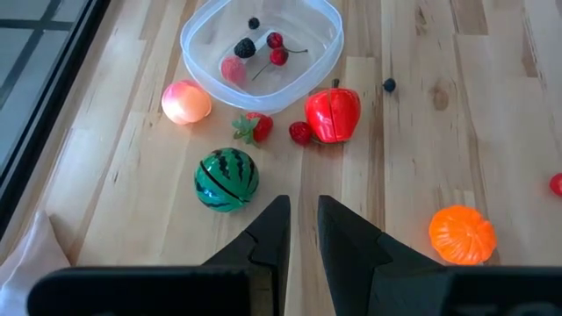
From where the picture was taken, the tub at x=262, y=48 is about 14.7in away.
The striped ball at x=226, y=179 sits 9.9in from the camera.
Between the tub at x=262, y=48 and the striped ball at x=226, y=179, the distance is 8.1in.
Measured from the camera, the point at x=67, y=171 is 13.0in away.
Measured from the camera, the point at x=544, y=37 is 13.7in away.
